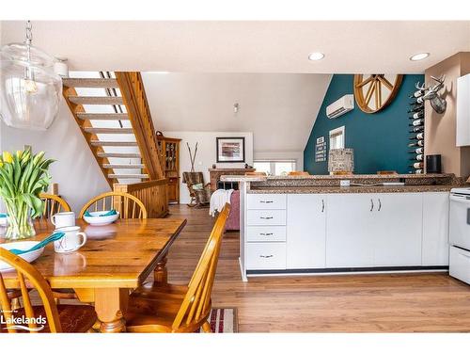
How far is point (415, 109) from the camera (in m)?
3.43
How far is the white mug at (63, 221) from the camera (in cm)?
143.3
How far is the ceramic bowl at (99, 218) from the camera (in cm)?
172.6
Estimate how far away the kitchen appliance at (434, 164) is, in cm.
306.2
